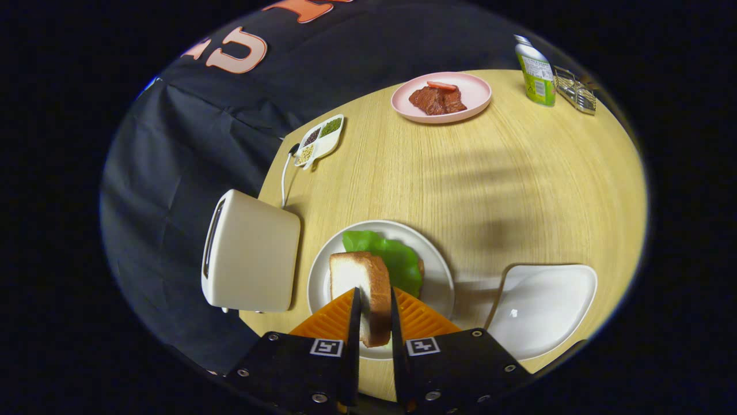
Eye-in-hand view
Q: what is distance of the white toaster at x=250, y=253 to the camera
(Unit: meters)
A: Roughly 0.237 metres
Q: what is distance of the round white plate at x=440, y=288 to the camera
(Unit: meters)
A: Roughly 0.172 metres
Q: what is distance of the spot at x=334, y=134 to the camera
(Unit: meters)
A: Roughly 0.403 metres
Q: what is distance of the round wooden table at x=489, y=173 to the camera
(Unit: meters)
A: Roughly 0.203 metres
